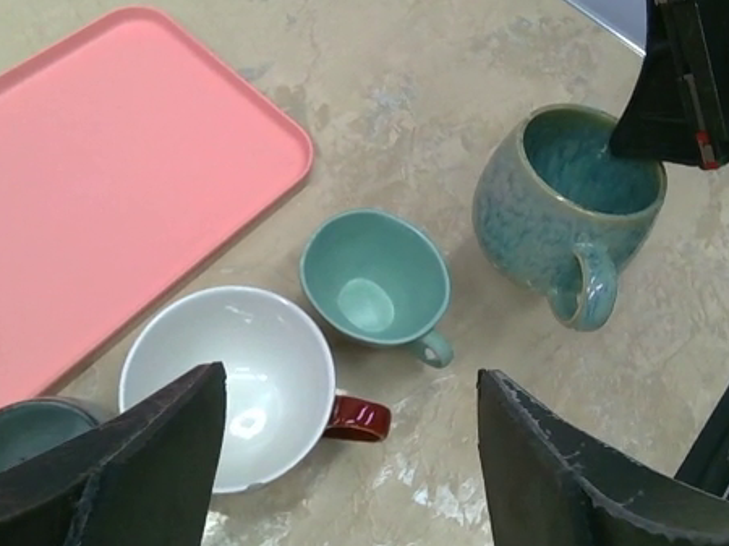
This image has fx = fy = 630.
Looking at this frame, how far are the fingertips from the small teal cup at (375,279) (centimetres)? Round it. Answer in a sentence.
The small teal cup at (375,279) is located 30 centimeters from the end effector's fingertips.
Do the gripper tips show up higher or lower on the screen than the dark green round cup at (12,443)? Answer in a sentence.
The gripper tips are higher in the 2D image.
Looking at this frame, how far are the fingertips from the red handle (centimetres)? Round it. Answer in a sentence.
The red handle is located 20 centimeters from the end effector's fingertips.
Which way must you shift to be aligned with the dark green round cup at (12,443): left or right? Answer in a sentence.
For alignment with the dark green round cup at (12,443), the direction of travel is left.
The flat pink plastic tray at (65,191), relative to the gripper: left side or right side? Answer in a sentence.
The lateral correction needed for the flat pink plastic tray is to the left.
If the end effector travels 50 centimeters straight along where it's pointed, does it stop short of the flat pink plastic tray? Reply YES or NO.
NO
